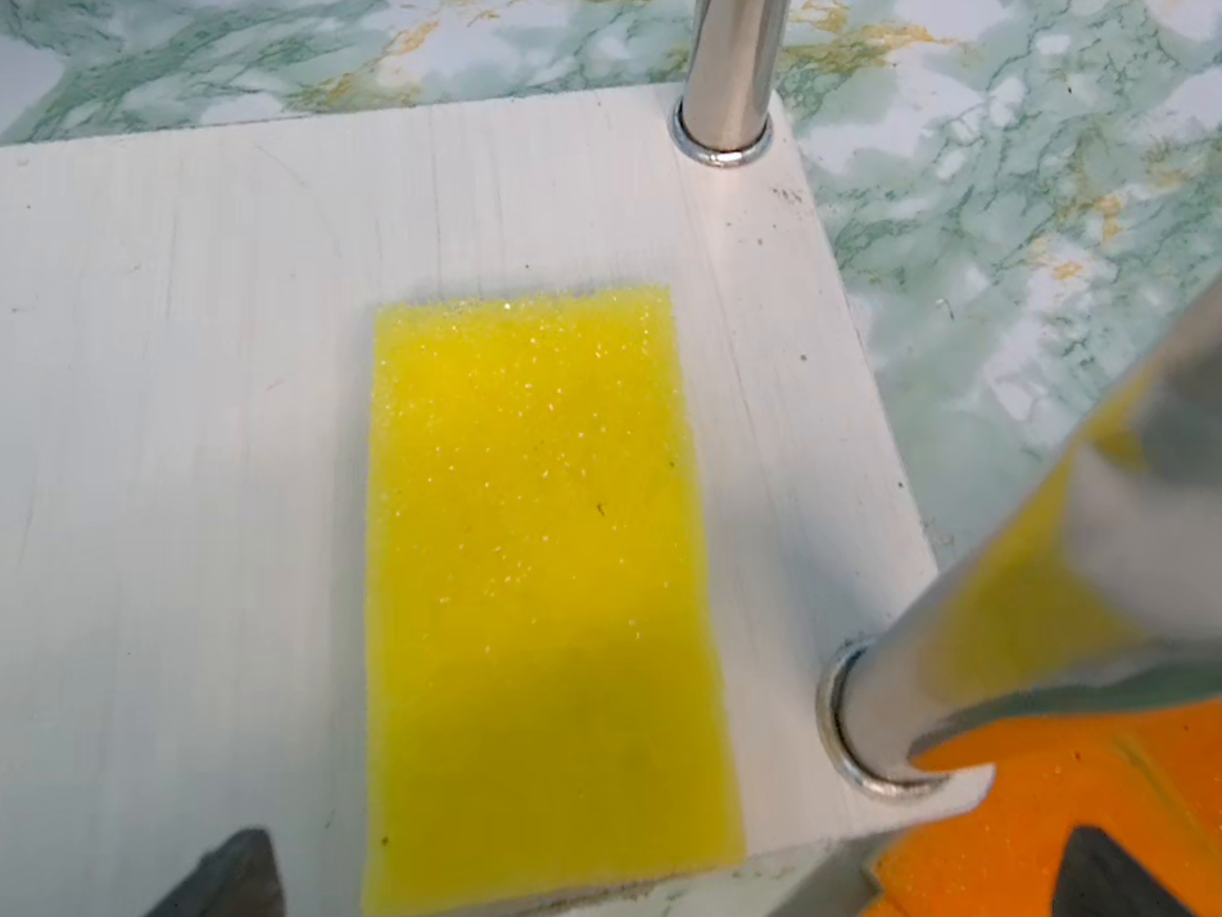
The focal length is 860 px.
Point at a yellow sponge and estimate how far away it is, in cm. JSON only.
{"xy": [552, 777], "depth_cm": 15.4}
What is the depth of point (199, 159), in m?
0.240
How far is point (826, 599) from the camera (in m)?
0.194
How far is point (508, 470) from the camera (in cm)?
18.1
